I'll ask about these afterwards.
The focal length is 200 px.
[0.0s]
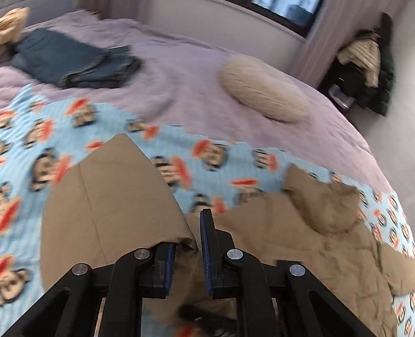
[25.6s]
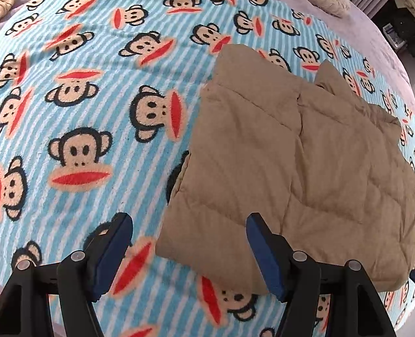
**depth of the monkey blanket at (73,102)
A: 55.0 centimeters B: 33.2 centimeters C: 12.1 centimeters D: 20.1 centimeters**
D

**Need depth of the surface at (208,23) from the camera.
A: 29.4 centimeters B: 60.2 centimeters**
A

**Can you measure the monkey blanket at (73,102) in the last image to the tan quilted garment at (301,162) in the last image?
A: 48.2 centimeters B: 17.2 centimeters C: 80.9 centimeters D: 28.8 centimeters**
D

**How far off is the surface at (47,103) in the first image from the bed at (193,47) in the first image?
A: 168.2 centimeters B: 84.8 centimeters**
B

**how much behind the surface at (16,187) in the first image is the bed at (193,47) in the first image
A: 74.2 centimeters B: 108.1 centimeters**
A

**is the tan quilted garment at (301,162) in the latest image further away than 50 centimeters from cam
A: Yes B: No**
B

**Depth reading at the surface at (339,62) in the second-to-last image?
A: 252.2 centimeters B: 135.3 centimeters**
B

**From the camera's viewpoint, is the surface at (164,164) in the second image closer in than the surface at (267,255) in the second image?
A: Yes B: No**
B

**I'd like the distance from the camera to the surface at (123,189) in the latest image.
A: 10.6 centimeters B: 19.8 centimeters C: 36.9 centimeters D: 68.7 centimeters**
B

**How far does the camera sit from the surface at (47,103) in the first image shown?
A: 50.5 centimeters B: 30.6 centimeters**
B

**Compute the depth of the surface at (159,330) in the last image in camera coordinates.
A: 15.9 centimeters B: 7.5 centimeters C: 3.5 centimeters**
A

